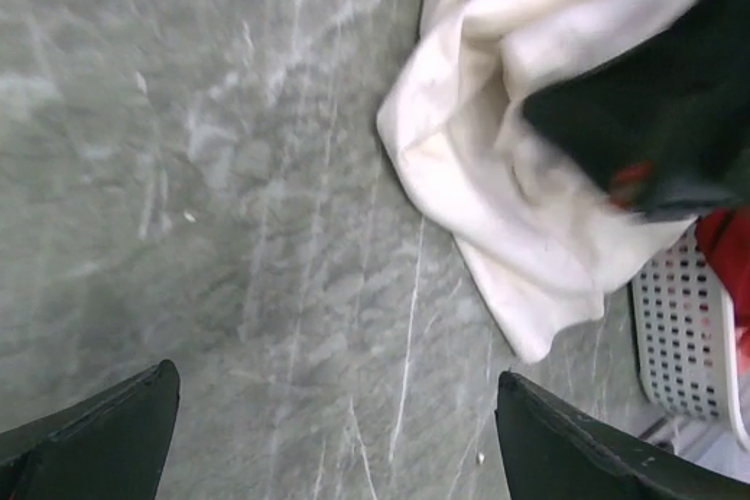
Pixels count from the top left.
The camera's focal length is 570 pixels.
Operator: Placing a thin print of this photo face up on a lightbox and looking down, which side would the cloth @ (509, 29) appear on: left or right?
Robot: right
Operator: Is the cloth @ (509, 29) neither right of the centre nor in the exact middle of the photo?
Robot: no
